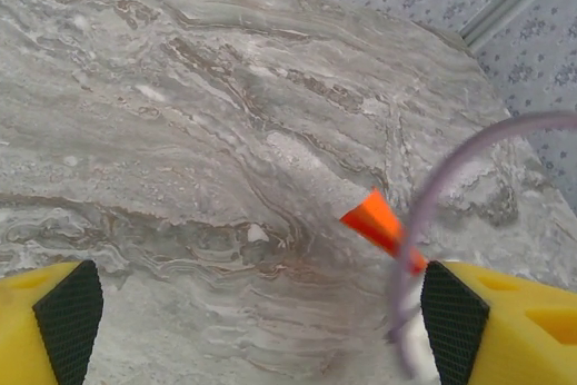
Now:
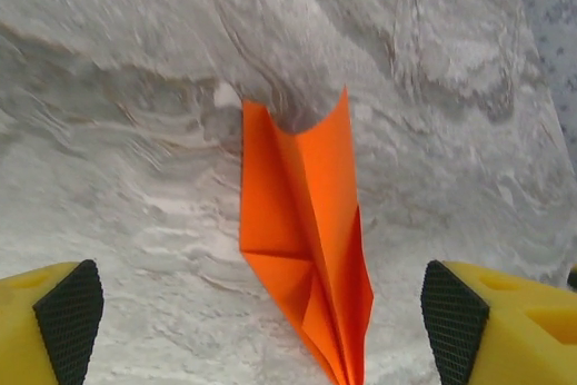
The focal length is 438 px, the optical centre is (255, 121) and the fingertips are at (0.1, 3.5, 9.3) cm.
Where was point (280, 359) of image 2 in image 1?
out of view
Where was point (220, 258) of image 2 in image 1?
[261, 347]
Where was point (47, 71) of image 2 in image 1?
[145, 231]
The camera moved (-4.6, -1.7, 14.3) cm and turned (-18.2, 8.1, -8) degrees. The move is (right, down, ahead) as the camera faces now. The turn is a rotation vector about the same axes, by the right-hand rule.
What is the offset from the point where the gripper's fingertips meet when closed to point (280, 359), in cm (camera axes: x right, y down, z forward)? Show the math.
Same point in image 1: out of view, so can't triangulate
Depth: about 25.2 cm
Right of the camera = (x - centre x) * depth / focal length = (280 - 255) * 25.2 / 438 = 1.4 cm
Down from the camera = (y - centre y) * depth / focal length = (359 - 121) * 25.2 / 438 = 13.7 cm
From the fingertips = (right, down, depth) - fingertips = (1.4, 13.7, 25.2) - (0.1, 3.5, 9.3) = (1.3, 10.2, 15.9) cm
Would closing now pinch that exact spot? no
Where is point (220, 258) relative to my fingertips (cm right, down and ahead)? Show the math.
Same point in image 1: (261, 347)
Lens distortion: small
Corrected for the turn = (261, 347) rotated by (18.2, -8.1, 8) degrees = (181, 188)
Shift in y = 188 - 258 = -70 px
Pixels from centre = 188 - 121 = 67 px
Depth = (focal length * move down - pixels from centre * move ahead) / shift = (438 * (-1.7) - 67 * 14.3) / (-70) = (-744.6 - 958.1) / (-70) = -1702.7 / (-70) = 24.3 cm
Right of the camera = (x - centre x) * depth / focal length = (220 - 255) * 24.3 / 438 = -1.9 cm
Down from the camera = (y - centre y) * depth / focal length = (258 - 121) * 24.3 / 438 = 7.6 cm
From the fingertips = (right, down, depth) - fingertips = (-1.9, 7.6, 24.3) - (0.1, 3.5, 9.3) = (-2.0, 4.1, 15.0) cm
Would closing now pinch that exact spot? no
